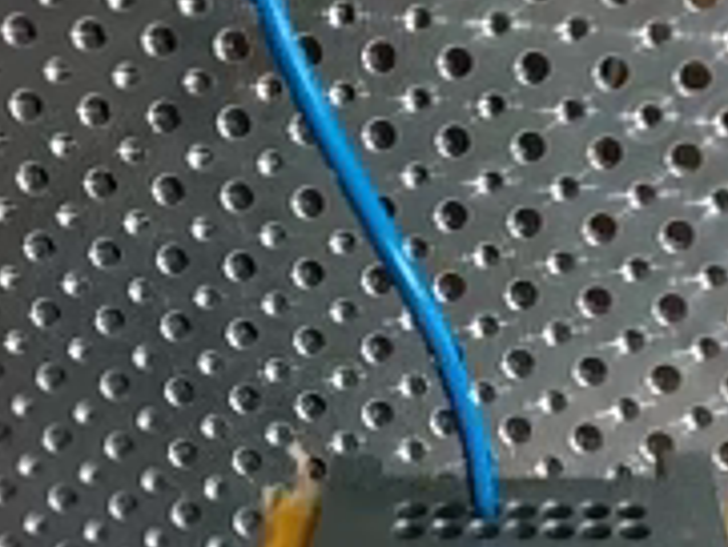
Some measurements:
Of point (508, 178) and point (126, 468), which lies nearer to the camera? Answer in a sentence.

That would be point (508, 178).

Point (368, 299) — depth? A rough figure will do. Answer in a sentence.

The depth is 336 millimeters.

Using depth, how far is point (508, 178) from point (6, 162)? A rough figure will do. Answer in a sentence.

I'd say 143 millimeters.

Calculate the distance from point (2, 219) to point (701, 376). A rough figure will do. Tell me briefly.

Estimated: 203 millimeters.

